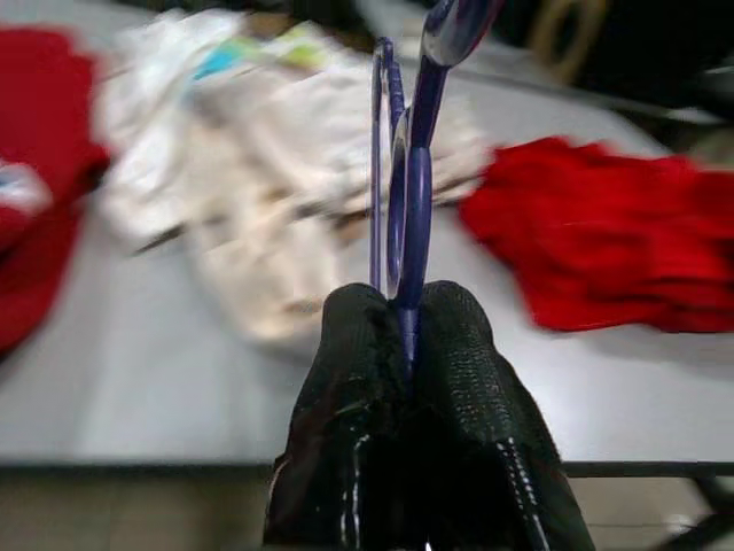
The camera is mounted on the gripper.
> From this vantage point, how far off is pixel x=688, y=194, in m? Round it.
Approximately 0.37 meters.
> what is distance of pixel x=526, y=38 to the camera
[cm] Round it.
The depth is 101 centimeters.
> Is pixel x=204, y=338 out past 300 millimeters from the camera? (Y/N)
N
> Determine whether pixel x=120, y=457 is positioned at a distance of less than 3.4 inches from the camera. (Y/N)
N
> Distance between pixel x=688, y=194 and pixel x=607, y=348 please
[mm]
They're about 151 millimeters apart.
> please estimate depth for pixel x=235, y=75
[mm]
Roughly 346 millimeters from the viewpoint.
